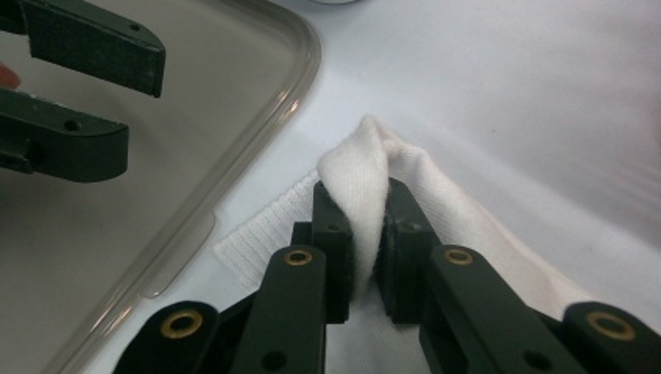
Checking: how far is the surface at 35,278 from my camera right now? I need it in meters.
0.155 m
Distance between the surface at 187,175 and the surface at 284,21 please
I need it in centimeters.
9.0 cm
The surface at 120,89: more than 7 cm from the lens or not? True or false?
true
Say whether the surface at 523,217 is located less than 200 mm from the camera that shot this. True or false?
true
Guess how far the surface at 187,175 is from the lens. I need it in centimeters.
15.3 cm
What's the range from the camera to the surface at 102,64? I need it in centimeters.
11.1 cm
